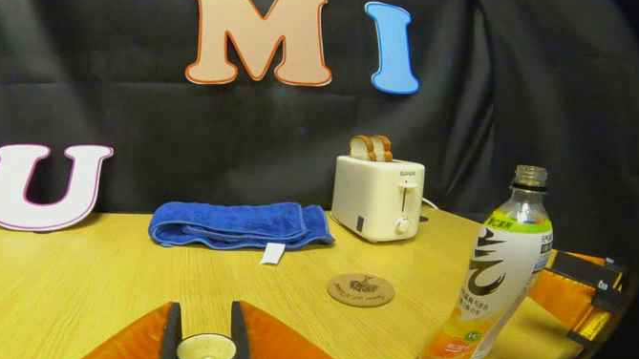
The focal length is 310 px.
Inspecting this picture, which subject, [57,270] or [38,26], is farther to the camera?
[38,26]

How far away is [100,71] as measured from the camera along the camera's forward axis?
1.719 feet

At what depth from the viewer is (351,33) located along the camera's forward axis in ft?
2.388

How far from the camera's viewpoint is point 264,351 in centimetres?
10.5

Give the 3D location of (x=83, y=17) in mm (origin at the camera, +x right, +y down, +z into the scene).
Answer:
(-516, -457, 467)

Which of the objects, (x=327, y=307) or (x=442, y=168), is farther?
(x=442, y=168)

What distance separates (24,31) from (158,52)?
38.9 cm

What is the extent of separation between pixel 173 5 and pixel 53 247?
0.640 m

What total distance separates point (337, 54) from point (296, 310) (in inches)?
26.12

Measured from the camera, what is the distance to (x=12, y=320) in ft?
0.484

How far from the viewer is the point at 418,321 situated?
0.963ft

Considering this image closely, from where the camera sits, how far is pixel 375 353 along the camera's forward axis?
0.236 metres

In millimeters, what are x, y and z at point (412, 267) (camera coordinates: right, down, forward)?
(152, 149, 443)

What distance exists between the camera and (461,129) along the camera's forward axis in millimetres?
794

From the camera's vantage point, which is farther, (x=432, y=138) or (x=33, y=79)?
(x=432, y=138)

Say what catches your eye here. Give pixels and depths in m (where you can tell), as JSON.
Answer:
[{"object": "white toaster", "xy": [378, 199], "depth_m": 0.527}, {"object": "round cork coaster", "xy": [360, 288], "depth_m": 0.365}, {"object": "bottle", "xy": [500, 280]}, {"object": "folded blue towel", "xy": [239, 223], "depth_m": 0.529}, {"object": "teacup lid", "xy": [206, 353]}]

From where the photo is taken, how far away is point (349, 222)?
0.620 meters

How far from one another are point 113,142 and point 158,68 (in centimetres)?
22.8
